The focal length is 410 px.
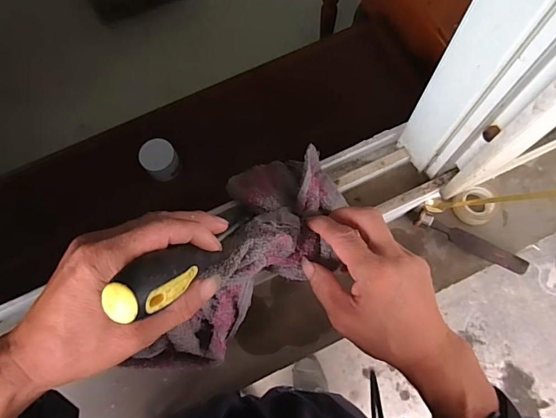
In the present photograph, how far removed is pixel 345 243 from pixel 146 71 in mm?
1607

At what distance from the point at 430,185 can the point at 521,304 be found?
1.101 m

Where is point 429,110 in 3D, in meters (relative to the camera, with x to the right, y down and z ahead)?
(0.128, -0.084, 0.350)

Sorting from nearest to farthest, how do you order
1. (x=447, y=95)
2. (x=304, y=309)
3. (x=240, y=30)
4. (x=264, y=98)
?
(x=447, y=95), (x=304, y=309), (x=264, y=98), (x=240, y=30)

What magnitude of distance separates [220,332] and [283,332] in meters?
0.091

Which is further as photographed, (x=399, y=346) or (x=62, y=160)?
(x=62, y=160)

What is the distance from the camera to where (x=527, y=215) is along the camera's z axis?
0.444 metres

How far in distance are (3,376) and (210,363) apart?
173 millimetres

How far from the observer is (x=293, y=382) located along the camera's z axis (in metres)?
1.224

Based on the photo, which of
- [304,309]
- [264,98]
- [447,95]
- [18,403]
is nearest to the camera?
[18,403]

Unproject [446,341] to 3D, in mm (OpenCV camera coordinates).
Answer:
(134, 105, 327)

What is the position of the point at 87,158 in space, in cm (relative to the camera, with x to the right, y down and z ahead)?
(-36.0, -9.5, 78.0)

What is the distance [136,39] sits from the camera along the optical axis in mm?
1691

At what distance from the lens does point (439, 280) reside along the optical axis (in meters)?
0.433

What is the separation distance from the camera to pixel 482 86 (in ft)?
0.913

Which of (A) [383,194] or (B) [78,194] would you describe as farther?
(B) [78,194]

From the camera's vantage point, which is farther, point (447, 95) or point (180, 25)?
point (180, 25)

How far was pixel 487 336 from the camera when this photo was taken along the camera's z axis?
4.150 ft

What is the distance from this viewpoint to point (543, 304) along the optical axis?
4.167 feet

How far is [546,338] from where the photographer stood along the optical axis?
1.248 meters

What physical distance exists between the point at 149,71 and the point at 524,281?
158.0 cm

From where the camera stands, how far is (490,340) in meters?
1.263

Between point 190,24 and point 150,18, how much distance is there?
0.520 ft
